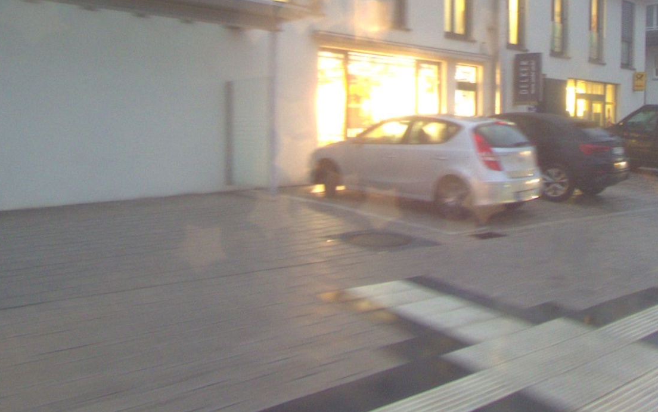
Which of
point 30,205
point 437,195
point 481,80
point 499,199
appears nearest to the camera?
point 499,199

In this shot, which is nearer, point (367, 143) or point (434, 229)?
point (434, 229)

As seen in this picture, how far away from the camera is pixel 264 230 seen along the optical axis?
7365 mm

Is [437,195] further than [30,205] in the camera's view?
No

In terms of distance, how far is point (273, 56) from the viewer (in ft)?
31.3

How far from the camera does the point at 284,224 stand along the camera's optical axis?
765cm

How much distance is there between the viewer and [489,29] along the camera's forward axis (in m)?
15.3

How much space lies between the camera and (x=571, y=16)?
1786cm

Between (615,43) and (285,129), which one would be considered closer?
(285,129)

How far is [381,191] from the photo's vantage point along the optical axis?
9427mm

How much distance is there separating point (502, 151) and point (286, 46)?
5.24 metres

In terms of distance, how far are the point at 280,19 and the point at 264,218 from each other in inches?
134

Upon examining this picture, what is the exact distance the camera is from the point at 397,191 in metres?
9.15

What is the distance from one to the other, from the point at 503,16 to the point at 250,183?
8.29 meters

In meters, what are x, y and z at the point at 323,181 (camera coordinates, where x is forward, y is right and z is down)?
(10.50, -0.08, -0.42)

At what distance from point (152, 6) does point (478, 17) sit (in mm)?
9413

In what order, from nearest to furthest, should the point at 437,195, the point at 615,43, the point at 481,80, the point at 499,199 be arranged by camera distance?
1. the point at 499,199
2. the point at 437,195
3. the point at 481,80
4. the point at 615,43

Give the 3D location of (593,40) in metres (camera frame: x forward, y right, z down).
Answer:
(19.18, 9.15, -5.48)

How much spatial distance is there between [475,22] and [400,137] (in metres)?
7.24

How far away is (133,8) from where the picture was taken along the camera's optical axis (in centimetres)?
810

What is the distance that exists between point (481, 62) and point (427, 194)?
784cm

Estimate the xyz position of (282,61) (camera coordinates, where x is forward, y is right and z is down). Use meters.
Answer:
(11.46, -0.89, -2.69)

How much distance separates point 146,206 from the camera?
30.1 feet
